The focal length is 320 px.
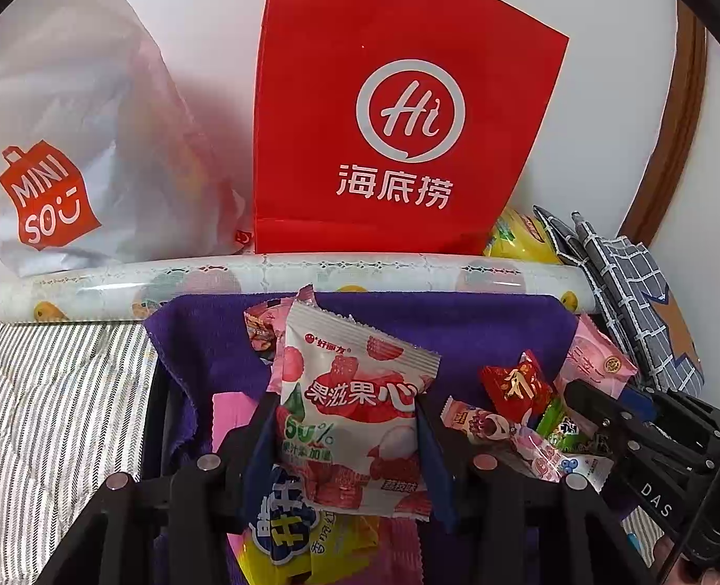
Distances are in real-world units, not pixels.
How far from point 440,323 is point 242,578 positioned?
218 millimetres

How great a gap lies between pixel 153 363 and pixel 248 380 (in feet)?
0.242

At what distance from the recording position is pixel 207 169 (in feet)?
0.765

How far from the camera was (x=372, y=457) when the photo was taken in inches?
3.78

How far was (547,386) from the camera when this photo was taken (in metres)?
0.204

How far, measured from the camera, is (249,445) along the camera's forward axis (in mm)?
78

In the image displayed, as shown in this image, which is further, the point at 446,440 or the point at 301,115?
the point at 301,115

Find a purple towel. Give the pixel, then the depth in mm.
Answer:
(483, 333), 253 mm

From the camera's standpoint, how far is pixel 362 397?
10.4cm

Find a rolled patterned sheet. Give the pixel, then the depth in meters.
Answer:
(300, 275), 0.216 meters

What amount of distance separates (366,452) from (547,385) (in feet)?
0.592

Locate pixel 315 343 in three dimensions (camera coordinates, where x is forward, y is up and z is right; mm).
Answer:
(110, -18, -16)

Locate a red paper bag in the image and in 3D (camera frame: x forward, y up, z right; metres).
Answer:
(404,114), at (0.209, 0.132, 0.034)

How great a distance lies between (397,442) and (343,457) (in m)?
0.019

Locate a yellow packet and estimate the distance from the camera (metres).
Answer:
[300,547], 0.081 metres

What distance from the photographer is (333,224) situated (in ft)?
0.869

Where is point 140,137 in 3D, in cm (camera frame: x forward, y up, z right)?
(15.6, 10.6, -14.1)

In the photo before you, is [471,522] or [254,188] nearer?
[471,522]

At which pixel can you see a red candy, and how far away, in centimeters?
(514, 387), 19.4 centimeters

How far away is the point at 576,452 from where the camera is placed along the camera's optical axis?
6.14 inches

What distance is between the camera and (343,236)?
27.2cm

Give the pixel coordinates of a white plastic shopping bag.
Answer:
(65, 166)

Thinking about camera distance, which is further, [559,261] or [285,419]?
[559,261]
